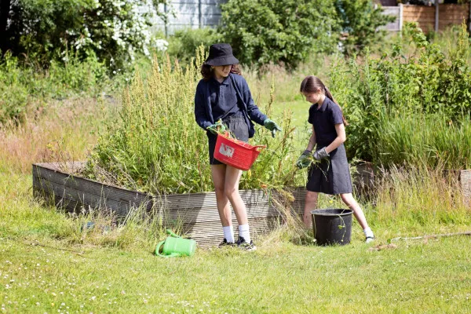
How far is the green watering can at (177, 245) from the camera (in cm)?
1143.7
